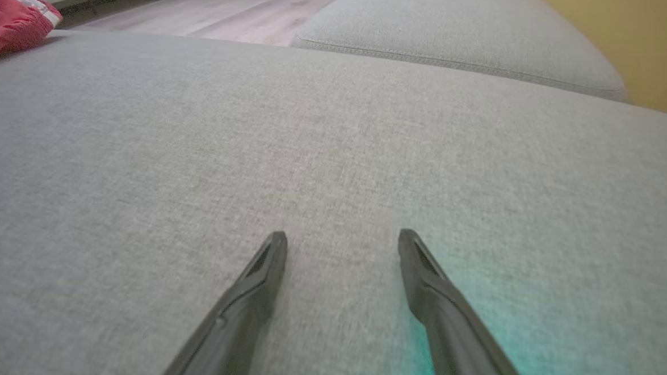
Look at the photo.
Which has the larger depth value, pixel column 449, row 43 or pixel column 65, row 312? I'd go with pixel column 449, row 43.
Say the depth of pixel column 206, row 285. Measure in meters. Depth: 0.094 metres.
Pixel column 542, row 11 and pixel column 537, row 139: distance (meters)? About 0.658 metres apart.
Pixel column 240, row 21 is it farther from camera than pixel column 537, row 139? yes
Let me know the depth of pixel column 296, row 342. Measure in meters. Pixel column 296, row 342 sits about 0.082 metres away.
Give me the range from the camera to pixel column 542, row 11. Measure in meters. Depth: 0.616 metres.
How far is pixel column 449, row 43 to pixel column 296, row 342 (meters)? I get 0.483 metres.
